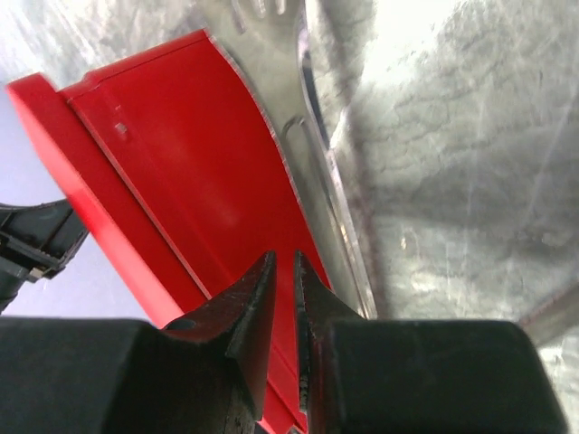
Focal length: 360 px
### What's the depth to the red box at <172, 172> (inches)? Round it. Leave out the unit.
5

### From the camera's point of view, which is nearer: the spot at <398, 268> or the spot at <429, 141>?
spot at <429, 141>

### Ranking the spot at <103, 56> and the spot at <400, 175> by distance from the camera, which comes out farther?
spot at <103, 56>

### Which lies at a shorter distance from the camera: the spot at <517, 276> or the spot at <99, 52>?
spot at <517, 276>

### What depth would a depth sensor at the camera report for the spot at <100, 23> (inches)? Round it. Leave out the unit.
9

